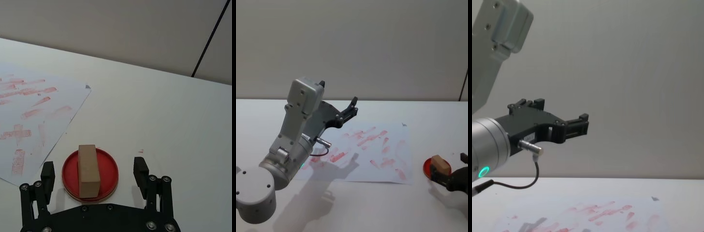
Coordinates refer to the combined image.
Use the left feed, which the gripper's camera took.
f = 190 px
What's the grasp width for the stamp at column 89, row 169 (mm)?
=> 19 millimeters
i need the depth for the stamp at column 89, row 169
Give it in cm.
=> 18.0 centimeters
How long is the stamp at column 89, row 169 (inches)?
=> 2.1 inches
